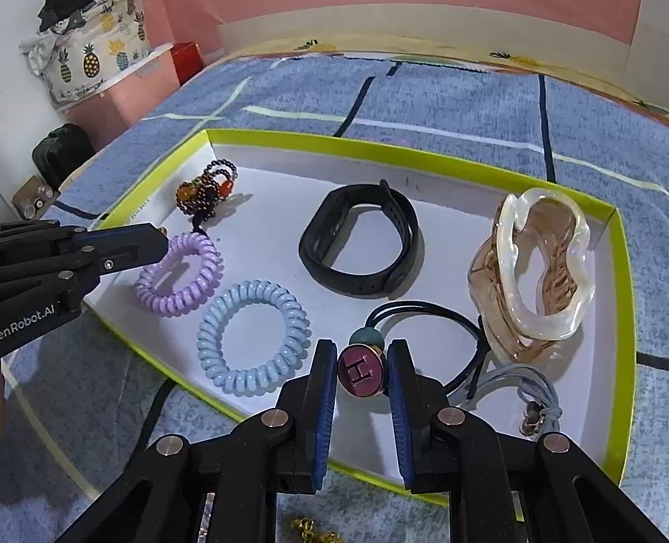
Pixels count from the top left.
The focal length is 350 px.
**Question:** Who is nearer to the camera, the surface at (300, 55) or the surface at (400, 133)?
A) the surface at (400, 133) B) the surface at (300, 55)
**Answer:** A) the surface at (400, 133)

**Question:** How far away from the viewer does the surface at (395, 468) sit?
A) 162 millimetres B) 54 millimetres C) 112 millimetres D) 78 millimetres
**Answer:** C) 112 millimetres

**Question:** How much farther away does the surface at (360, 238) sit than the surface at (444, 463)?
A) 194 millimetres B) 320 millimetres C) 528 millimetres D) 118 millimetres
**Answer:** D) 118 millimetres

**Question:** Between the surface at (360, 238) and the surface at (400, 133), how far is it?
A) 114 millimetres B) 235 millimetres C) 488 millimetres
**Answer:** A) 114 millimetres

